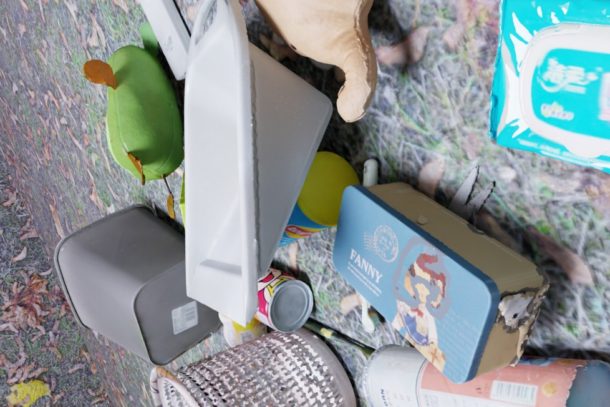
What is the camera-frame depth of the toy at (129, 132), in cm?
73.8
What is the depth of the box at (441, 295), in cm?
44.4
